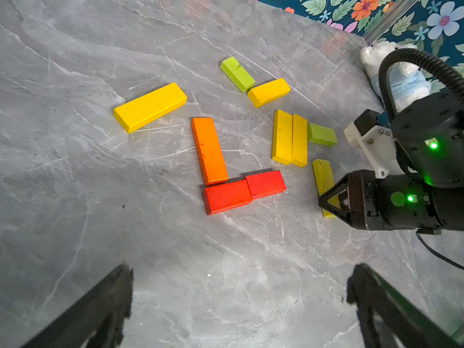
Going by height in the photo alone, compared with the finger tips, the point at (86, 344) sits lower.
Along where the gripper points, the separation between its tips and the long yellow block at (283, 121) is 30 centimetres.
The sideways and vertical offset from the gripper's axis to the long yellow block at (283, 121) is 6 centimetres to the right and 5 centimetres down.
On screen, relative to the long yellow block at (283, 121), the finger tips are lower.
